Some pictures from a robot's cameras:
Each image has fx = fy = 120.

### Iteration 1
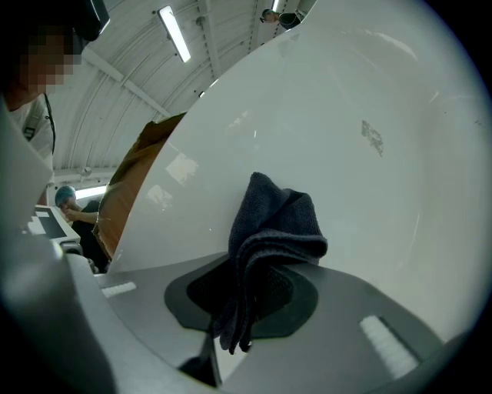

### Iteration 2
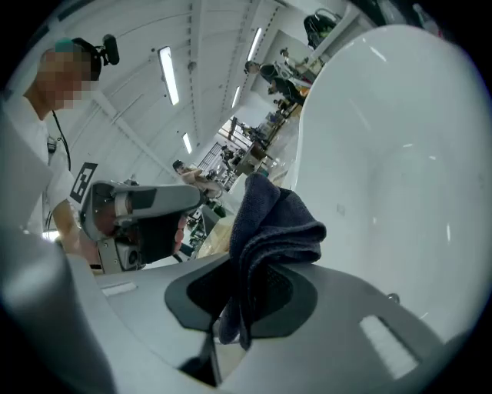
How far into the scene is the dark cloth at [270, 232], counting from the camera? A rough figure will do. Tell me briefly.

Its depth is about 89mm.

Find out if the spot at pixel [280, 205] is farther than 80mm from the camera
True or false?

True.

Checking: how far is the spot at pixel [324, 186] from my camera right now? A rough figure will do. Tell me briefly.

434mm, roughly.

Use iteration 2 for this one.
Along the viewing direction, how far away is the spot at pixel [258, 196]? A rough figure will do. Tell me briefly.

The depth is 97mm.

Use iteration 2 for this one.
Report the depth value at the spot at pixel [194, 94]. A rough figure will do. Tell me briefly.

I'd estimate 2387mm.

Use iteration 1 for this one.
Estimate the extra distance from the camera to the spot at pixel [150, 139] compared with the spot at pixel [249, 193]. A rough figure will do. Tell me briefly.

Something like 90mm.

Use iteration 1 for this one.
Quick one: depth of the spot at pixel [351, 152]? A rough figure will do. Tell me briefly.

It's 132mm away.

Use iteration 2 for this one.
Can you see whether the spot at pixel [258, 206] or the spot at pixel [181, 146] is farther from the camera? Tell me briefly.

The spot at pixel [181, 146] is deeper.

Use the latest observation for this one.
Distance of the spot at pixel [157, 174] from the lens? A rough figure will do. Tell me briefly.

The spot at pixel [157, 174] sits about 3259mm away.

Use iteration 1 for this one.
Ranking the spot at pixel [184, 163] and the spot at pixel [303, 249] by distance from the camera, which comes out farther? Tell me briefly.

The spot at pixel [184, 163] is the more distant one.

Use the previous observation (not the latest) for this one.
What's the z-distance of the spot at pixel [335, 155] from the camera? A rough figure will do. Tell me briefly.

The camera is 135mm from the spot at pixel [335, 155].

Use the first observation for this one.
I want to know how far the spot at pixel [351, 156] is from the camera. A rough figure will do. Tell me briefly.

Estimated at 133mm.

